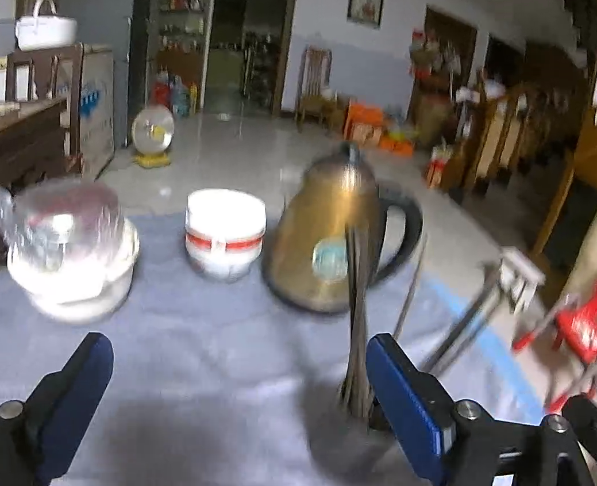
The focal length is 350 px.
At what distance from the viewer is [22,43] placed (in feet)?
3.57

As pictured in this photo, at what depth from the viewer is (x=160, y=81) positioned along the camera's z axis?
355.6 cm

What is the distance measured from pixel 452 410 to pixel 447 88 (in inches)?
215.34

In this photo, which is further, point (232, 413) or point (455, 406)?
point (232, 413)

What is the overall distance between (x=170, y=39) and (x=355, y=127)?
2537 mm

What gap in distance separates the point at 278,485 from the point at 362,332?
0.556 feet

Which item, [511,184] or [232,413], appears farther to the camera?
[511,184]

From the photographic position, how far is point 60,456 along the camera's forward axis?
0.192 ft

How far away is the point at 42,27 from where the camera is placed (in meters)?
1.07

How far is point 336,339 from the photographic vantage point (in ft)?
1.54

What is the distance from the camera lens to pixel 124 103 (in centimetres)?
230.6

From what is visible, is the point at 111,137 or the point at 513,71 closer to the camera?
the point at 111,137

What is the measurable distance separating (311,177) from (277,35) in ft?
14.87

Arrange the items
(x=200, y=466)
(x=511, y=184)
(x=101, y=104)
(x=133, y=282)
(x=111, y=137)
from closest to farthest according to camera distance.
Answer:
(x=200, y=466) → (x=133, y=282) → (x=101, y=104) → (x=111, y=137) → (x=511, y=184)

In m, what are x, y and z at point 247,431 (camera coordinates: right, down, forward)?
(-0.046, 0.194, 0.325)

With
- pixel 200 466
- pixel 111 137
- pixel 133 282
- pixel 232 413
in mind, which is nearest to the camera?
pixel 200 466

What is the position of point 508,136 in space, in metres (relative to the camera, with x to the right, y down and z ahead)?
(1.986, -0.954, 2.753)

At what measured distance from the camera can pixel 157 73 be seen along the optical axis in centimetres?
352.1

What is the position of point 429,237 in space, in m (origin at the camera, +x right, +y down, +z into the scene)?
(0.882, -0.033, 2.255)

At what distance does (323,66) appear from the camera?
410.1 centimetres

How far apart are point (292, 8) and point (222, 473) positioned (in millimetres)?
4635

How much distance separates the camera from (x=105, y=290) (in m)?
0.36

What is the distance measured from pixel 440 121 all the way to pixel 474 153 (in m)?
1.74
